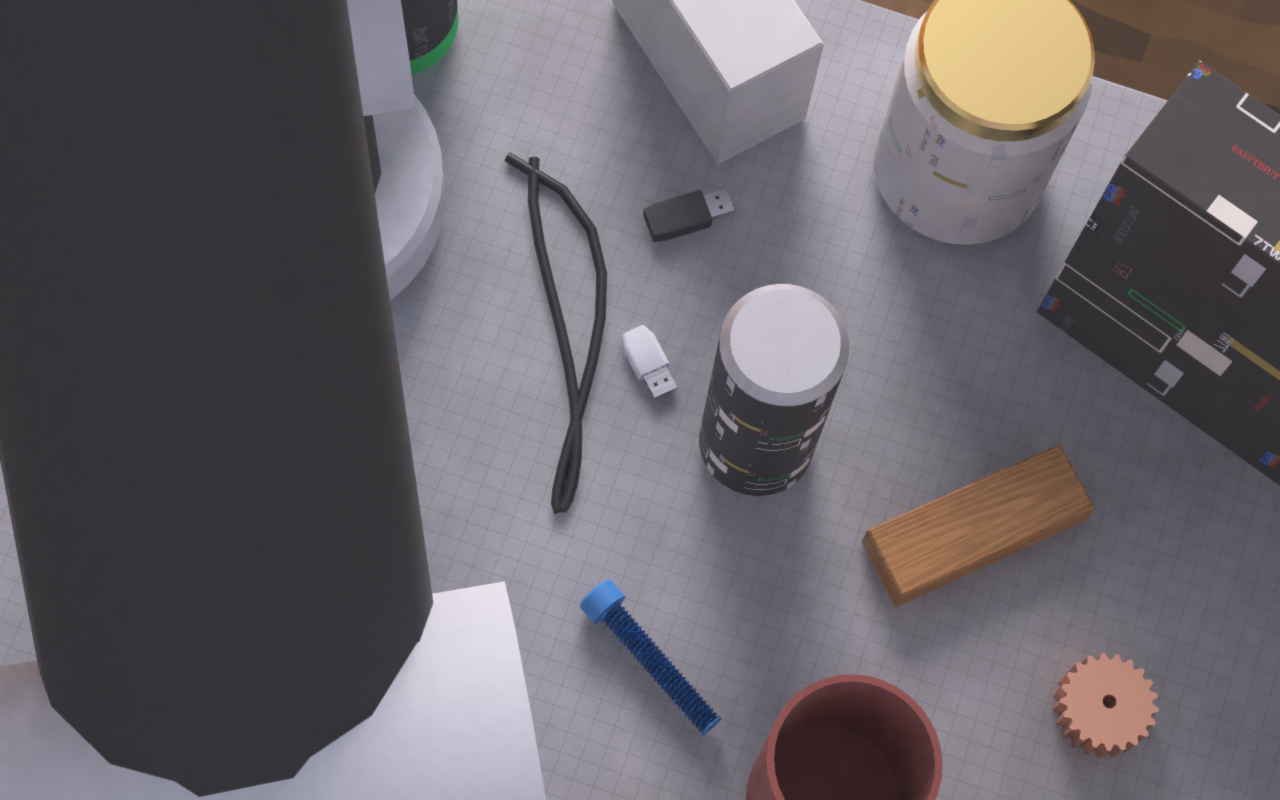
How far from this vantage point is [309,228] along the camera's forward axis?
41.4cm

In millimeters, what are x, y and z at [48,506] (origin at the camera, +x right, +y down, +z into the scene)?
(-110, 20, 419)

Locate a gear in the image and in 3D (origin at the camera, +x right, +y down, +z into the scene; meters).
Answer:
(1118, 699), at (0.210, 0.131, 0.988)

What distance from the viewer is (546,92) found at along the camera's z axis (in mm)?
1094

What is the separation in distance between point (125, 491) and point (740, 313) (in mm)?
526

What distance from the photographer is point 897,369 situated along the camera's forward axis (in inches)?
41.51

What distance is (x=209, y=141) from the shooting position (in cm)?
40.0

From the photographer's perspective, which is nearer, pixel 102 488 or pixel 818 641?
pixel 102 488

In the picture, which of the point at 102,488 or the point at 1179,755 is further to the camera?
the point at 1179,755

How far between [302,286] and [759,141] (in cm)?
69.3

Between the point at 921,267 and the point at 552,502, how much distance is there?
0.211 meters

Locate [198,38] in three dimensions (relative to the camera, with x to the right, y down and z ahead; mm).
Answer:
(-78, -64, 396)

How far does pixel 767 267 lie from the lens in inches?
42.08

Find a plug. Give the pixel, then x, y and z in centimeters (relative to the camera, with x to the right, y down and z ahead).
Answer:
(648, 361), at (0.4, -1.8, 104.2)

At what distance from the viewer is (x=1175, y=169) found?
2.966ft

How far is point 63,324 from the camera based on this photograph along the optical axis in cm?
40.6

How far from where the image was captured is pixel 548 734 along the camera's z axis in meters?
0.991

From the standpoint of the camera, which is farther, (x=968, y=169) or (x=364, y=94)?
(x=968, y=169)

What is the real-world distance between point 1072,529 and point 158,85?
2.316 feet
